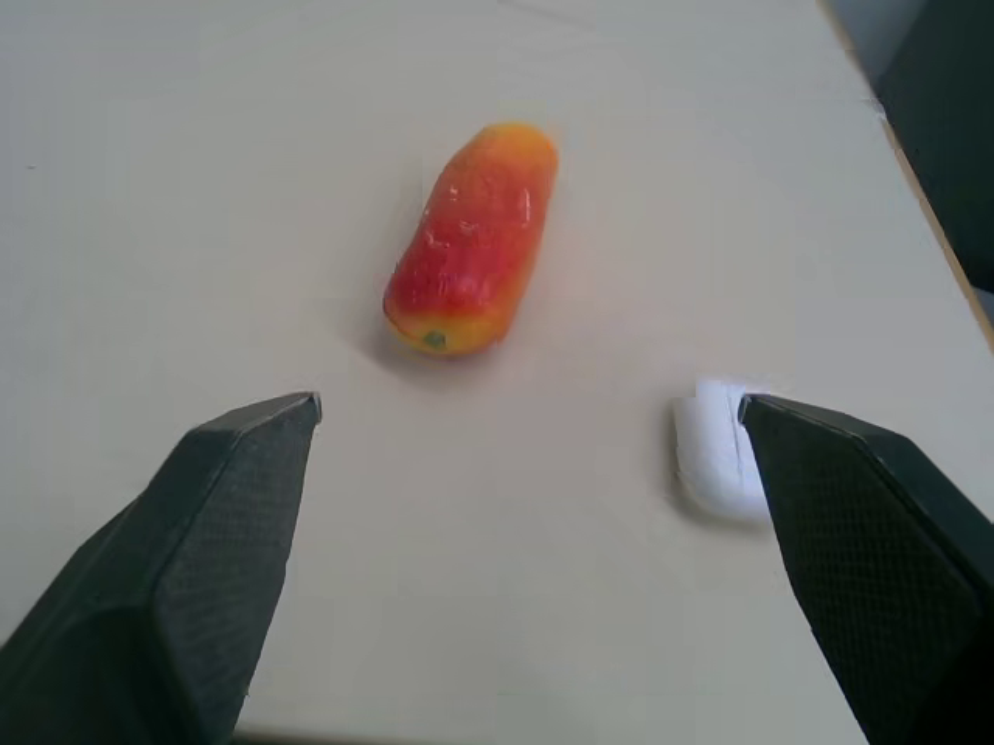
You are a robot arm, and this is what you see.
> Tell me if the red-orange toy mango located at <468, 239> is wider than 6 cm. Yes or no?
No.
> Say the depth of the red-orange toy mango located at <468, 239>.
22.7 cm.
